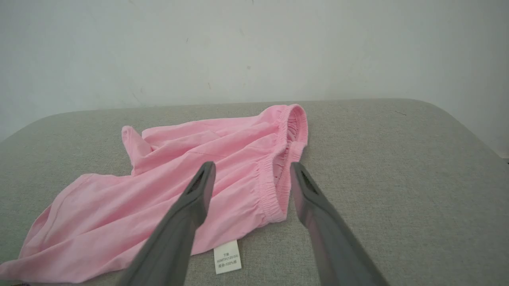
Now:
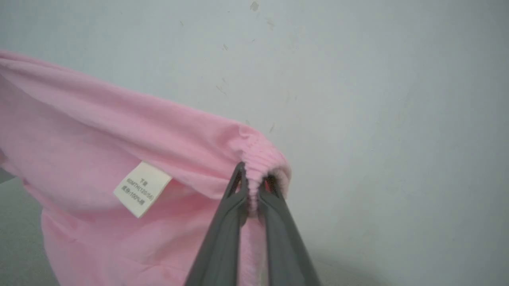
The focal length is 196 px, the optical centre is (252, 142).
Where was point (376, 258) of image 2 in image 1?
[375, 81]
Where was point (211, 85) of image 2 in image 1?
out of view
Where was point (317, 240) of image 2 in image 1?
[316, 88]
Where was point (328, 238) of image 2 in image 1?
[326, 80]
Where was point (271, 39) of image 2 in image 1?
out of view
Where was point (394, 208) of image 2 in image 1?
[379, 12]
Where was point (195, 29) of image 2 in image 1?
out of view
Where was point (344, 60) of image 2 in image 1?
out of view
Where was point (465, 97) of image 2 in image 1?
out of view
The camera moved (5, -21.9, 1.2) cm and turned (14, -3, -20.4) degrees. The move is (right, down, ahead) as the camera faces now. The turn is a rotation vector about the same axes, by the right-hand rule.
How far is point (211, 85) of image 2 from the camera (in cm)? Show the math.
Same point in image 1: out of view, so can't triangulate
Estimated depth ≈ 48.3 cm
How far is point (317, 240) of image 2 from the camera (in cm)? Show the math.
Same point in image 1: (316, 88)
Lens distortion: small
Without the rotation = (316, 88) rotated by (-14, 3, 20.4) degrees = (332, 163)
Shift in y = 163 - 240 = -77 px
Pixels from centre = 163 - 142 = 21 px
Depth = (focal length · move down - pixels from centre · move ahead) / shift = (196 · (-21.9) - 21 · 1.2) / (-77) = (-4292.4 - 25.2) / (-77) = -4317.6 / (-77) = 56.1 cm
